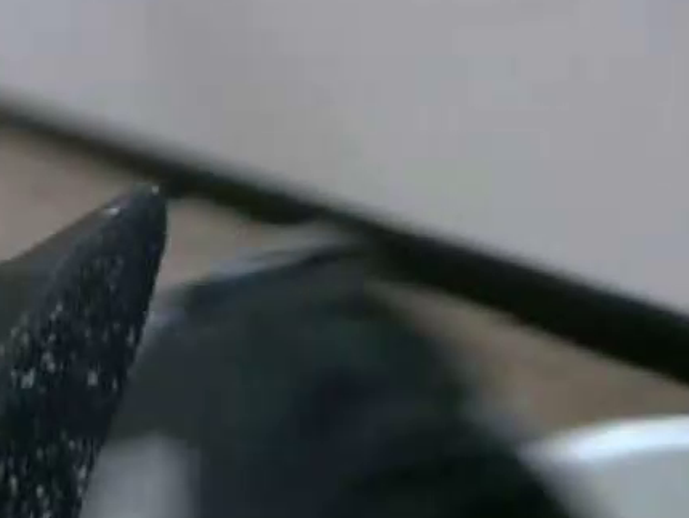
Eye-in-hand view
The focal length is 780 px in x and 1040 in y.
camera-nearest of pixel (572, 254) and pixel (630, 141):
pixel (630, 141)
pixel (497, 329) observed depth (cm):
70.6
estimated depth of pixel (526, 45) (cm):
60.6
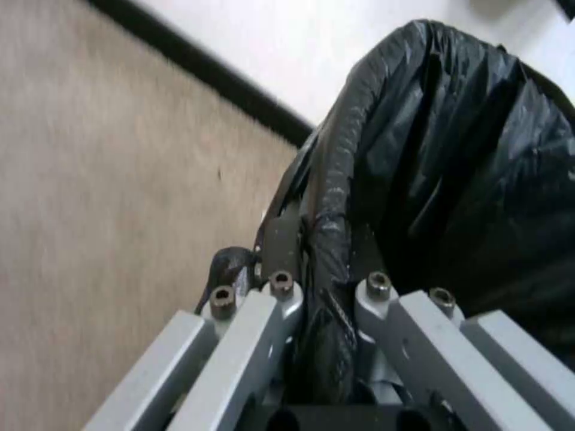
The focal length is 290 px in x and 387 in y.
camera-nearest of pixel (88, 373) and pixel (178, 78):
pixel (88, 373)
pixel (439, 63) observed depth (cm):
17.1
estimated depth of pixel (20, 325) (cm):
30.5
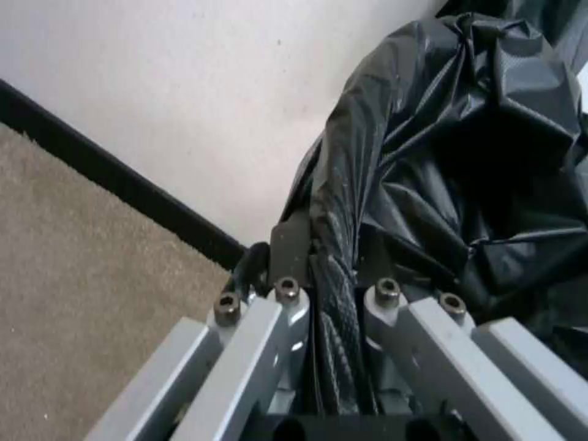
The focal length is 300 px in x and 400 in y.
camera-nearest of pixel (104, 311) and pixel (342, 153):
pixel (342, 153)
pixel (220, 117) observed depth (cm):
49.6
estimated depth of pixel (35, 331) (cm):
35.8
